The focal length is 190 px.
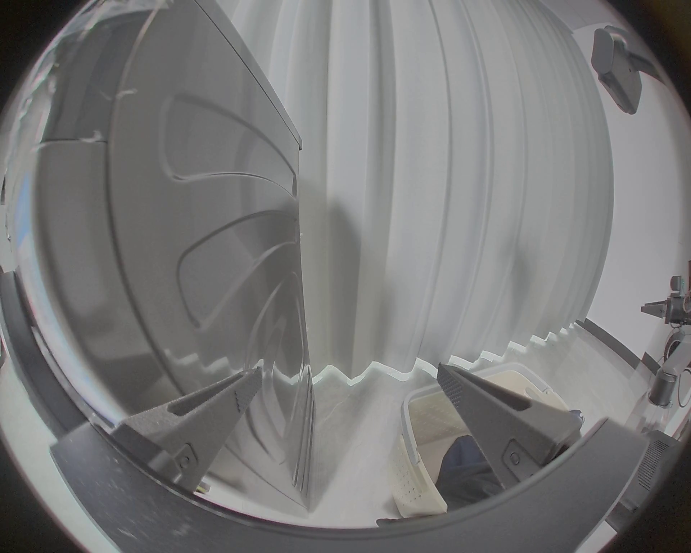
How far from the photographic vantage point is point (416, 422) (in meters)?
0.372

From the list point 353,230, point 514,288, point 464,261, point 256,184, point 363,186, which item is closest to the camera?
point 256,184

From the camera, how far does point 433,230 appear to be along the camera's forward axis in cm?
54.2

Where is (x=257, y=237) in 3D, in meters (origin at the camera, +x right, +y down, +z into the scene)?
(-0.087, -0.038, 0.173)

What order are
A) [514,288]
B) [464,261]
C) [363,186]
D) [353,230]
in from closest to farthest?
[363,186] → [353,230] → [464,261] → [514,288]

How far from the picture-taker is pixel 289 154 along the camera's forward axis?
25.3 cm

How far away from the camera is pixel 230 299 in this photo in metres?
0.124

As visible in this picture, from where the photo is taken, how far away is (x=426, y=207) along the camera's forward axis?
1.751ft

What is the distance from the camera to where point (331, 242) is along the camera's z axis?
602mm

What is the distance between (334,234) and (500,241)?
64.6 cm

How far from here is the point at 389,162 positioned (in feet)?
1.703

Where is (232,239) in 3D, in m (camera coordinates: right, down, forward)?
(-0.085, -0.028, 0.127)

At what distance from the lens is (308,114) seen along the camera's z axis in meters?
0.419

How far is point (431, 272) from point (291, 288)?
0.468 metres

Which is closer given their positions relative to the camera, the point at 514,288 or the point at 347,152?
the point at 347,152

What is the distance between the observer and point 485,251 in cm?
64.2

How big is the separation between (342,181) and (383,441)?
0.843 m

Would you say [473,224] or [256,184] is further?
[473,224]

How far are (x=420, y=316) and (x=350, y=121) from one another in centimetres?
67.5

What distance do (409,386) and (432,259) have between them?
55.1 cm

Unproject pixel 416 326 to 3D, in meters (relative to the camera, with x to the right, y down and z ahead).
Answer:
(0.269, 0.190, 0.664)

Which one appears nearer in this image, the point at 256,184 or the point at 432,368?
the point at 256,184

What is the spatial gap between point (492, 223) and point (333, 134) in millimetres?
662
